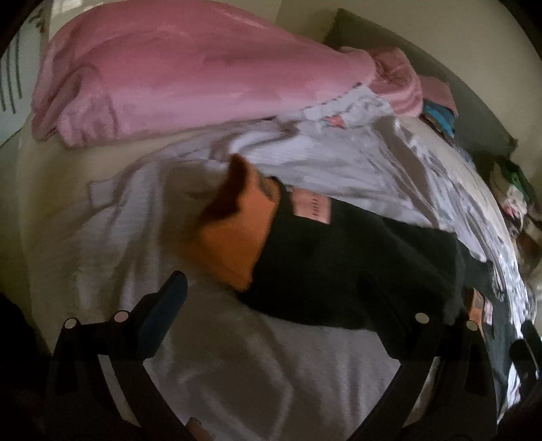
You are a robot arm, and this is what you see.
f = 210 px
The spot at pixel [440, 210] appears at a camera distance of 0.30 meters.
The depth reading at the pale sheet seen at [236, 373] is 0.10 meters.
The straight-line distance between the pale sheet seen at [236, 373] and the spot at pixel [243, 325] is 0.03 meters.
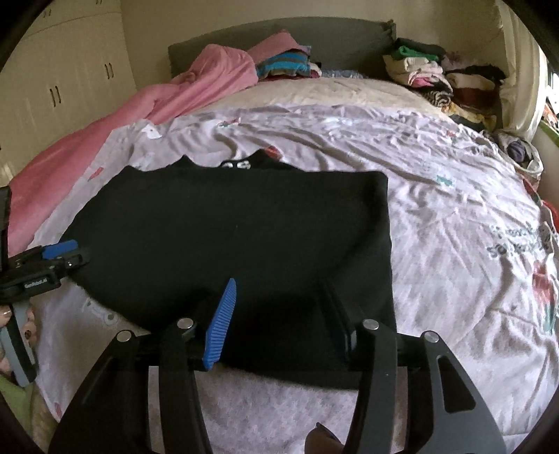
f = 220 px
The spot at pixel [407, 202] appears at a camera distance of 0.23 meters.
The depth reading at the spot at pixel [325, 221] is 0.19 meters.
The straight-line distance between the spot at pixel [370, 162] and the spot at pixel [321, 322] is 0.25 meters.
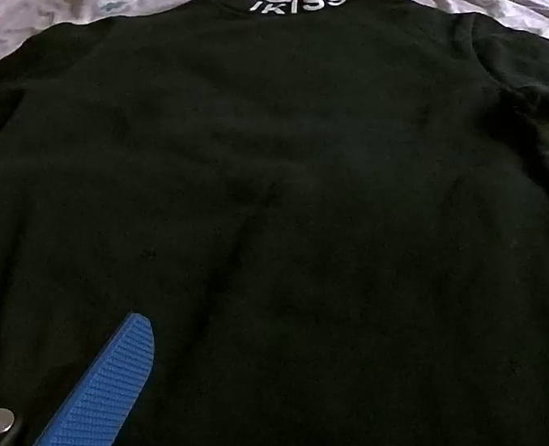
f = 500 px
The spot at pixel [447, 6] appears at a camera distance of 0.45 meters.
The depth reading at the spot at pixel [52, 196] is 0.30 meters.
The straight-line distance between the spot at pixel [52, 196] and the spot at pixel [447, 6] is 0.41 meters.
